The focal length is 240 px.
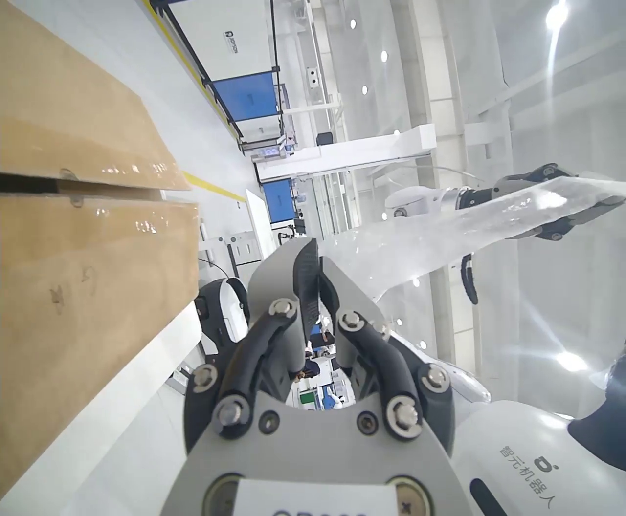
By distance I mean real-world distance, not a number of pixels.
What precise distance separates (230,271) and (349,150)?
3.97 metres

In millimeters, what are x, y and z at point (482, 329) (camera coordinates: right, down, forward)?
(3757, 1647, 5255)

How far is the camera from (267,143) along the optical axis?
202.26 inches

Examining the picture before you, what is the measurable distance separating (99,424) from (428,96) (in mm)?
5864

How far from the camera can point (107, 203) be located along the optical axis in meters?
0.14

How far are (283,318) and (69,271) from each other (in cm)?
12.3

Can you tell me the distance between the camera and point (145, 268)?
183mm

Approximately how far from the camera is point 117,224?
5.97 inches

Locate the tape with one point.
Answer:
[440, 236]

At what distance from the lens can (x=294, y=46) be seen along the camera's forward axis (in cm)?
498.3

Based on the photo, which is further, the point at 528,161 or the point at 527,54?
the point at 528,161

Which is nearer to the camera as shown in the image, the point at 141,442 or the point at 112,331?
the point at 112,331

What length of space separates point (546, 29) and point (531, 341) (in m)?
5.25

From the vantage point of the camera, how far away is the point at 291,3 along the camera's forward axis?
4.47m

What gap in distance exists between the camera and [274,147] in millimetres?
5253

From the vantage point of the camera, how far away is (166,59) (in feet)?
7.02

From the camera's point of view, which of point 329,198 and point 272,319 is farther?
point 329,198

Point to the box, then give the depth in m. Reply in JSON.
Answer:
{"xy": [73, 204], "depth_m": 0.118}

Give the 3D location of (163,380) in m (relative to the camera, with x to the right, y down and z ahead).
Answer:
(-0.303, 0.238, 0.437)
